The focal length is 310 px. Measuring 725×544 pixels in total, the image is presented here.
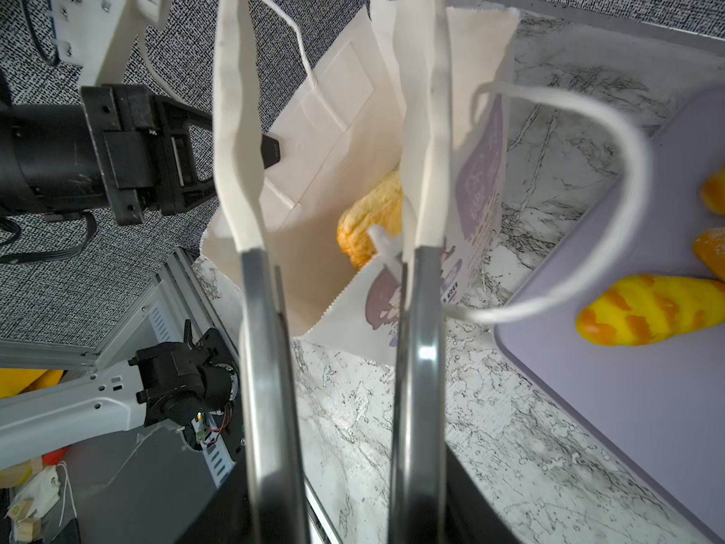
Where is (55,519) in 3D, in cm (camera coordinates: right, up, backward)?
(-55.8, -42.1, -54.0)

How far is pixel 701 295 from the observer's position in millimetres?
294

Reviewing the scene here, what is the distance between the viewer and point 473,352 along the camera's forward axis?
1.246 ft

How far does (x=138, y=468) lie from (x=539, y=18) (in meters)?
0.950

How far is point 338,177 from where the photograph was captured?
25.5 centimetres

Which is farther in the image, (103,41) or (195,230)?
(195,230)

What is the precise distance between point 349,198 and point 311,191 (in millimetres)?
40

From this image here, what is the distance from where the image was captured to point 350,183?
0.264 m

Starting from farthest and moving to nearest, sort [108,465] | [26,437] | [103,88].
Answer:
[108,465] → [26,437] → [103,88]

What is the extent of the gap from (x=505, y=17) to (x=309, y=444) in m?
0.459

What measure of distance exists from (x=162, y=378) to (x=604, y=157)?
1.983ft

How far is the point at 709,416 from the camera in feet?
0.968

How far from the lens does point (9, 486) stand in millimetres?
591

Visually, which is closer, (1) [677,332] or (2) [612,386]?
(1) [677,332]

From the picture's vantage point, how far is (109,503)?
19.98 inches

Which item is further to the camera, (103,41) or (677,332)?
(677,332)

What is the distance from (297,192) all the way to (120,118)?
116 millimetres

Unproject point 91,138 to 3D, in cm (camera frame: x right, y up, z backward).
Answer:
(-13.5, 6.2, -14.3)

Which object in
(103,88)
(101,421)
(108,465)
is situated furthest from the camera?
(108,465)

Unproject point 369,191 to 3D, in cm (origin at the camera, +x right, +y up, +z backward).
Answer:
(0.6, 6.9, -27.7)

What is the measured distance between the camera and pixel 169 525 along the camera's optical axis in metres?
0.458

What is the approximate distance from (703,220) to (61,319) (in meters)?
0.974

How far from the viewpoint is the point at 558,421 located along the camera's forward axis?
335 mm
